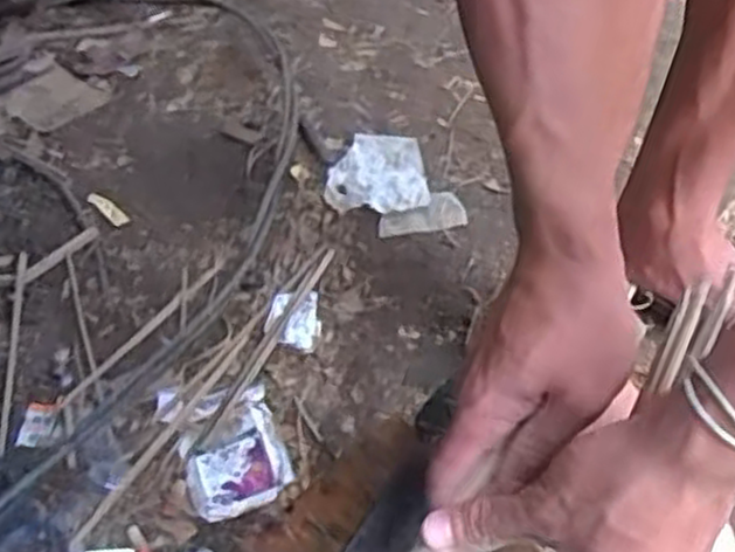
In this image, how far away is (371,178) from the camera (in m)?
0.921

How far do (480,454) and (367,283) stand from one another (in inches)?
17.04

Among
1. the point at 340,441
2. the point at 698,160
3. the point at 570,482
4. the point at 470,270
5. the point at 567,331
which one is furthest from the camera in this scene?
the point at 470,270

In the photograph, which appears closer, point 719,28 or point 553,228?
point 553,228

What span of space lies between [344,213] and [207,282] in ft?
0.488

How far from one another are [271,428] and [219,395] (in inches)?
2.53

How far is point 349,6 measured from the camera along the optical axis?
3.828 ft

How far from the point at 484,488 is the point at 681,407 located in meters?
0.126

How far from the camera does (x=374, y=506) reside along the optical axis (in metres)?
0.520

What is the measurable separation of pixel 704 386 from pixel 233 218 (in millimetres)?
670

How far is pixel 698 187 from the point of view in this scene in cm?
66.9

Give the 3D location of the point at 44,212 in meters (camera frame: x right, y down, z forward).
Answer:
(-0.330, -0.065, 0.946)

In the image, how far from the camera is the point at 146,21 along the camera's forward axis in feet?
3.940

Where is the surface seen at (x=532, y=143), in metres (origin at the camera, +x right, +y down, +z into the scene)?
(0.070, -0.056, 0.379)

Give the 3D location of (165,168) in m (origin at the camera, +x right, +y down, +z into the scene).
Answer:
(-0.216, -0.114, 0.982)

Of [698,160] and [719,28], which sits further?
[698,160]

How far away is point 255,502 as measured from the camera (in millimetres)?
708

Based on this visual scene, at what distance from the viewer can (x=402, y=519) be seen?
0.509 meters

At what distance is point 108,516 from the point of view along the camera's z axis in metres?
0.714

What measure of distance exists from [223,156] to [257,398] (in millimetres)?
326

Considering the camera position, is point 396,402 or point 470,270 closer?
point 396,402

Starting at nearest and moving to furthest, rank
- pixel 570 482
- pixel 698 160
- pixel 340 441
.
pixel 570 482 < pixel 698 160 < pixel 340 441

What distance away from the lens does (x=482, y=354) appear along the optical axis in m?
0.402
